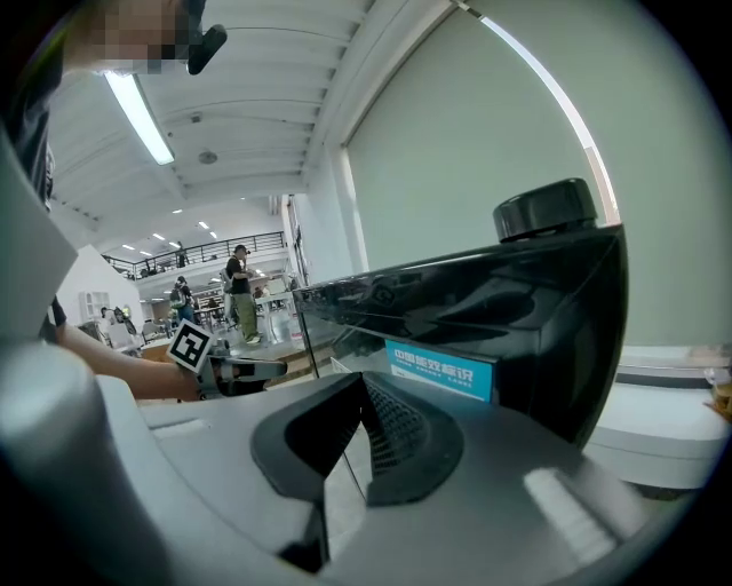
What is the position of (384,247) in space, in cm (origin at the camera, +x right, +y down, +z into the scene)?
(19.8, -36.3, 151.3)

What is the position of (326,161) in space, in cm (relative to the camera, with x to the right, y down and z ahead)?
(-42.1, -147.7, 174.0)

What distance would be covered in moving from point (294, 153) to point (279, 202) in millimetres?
4030

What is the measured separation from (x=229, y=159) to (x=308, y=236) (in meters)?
1.804

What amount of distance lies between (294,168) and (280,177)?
0.265 m

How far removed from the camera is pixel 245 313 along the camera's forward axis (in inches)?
100.91

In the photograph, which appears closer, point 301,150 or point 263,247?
point 301,150

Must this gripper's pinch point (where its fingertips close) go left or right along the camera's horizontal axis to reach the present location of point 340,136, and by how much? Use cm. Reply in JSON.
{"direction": "left", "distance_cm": 24.5}

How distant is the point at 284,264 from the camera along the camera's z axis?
5.757 m

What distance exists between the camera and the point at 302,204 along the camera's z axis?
3.052 metres

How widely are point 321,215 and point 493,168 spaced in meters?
2.035

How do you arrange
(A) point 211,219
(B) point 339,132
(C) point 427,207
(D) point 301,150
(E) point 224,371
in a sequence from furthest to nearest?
(A) point 211,219, (D) point 301,150, (B) point 339,132, (C) point 427,207, (E) point 224,371

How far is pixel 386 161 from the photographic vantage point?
48.43 inches

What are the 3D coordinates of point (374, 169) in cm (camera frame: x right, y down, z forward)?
(10.7, -106.1, 137.4)

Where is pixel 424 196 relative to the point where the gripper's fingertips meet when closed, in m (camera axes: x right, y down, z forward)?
(0.415, -0.658, 0.916)

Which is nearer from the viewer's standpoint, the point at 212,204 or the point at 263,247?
the point at 212,204

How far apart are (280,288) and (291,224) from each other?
3411 millimetres

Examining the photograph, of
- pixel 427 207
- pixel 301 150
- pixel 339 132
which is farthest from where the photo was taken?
pixel 301 150

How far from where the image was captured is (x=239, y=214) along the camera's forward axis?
4.782 meters

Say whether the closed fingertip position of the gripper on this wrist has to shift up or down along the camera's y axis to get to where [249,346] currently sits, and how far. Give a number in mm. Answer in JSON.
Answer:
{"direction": "down", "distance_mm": 980}

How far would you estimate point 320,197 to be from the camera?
212.0 centimetres

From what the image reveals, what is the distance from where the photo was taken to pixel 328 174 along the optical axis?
1757 mm

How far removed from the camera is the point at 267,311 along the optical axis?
9.051 feet

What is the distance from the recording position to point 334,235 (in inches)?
77.49

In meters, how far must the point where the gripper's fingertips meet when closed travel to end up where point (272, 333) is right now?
3.430

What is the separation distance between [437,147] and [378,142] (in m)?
0.664
